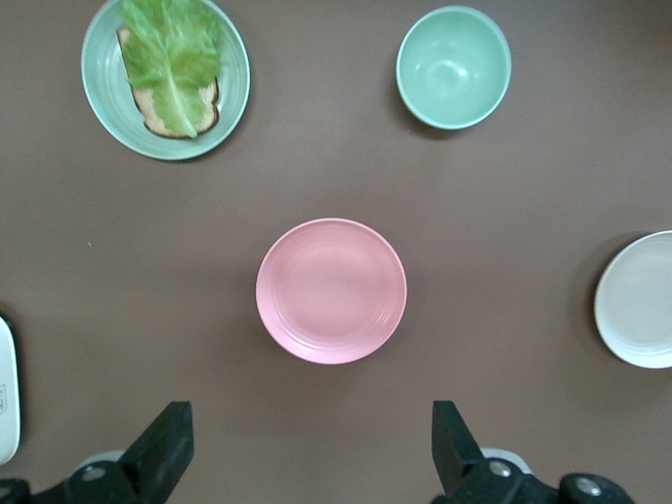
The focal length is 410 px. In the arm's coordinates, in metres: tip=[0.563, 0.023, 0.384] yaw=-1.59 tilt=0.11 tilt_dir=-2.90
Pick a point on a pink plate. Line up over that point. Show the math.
Pink plate: pixel (332, 278)
Where the gripper would land: (323, 248)
Error right in the picture ≈ 0.010 m
Error up in the picture ≈ -0.043 m
Picture right, in the arm's axes = (cos(yaw), sin(yaw)) = (cos(-1.59), sin(-1.59)) = (-0.019, -1.000)
Picture up, in the arm's axes = (-sin(yaw), cos(yaw)) = (1.000, -0.019)
Move = error right · picture right + error up · picture up = 0.010 · (-0.019, -1.000) + (-0.043) · (1.000, -0.019) = (-0.043, -0.009) m
New position = tip + move = (0.563, 0.023) + (-0.043, -0.009) = (0.520, 0.014) m
Length of the move = √((-0.043)² + (-0.009)²) = 0.044 m
Lined up before the move (within 0.02 m)? 0.044 ≥ 0.02, so no
